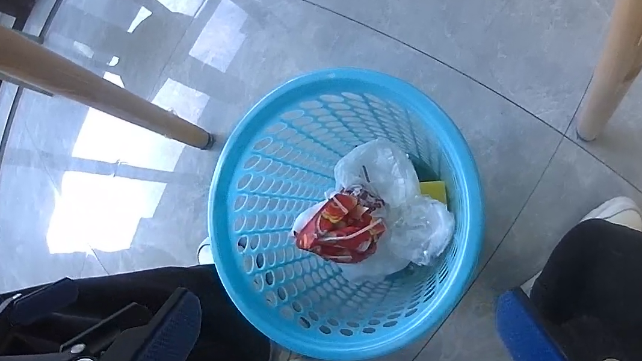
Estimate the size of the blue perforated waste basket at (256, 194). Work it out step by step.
Physical size ≈ 27.0 cm
Edges: (338, 68), (353, 360)
Apparent size = √((353 − 338)² + (360 − 68)²) = 292 px
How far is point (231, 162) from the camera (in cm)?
37.4
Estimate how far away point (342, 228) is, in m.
0.418
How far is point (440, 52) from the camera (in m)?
0.556
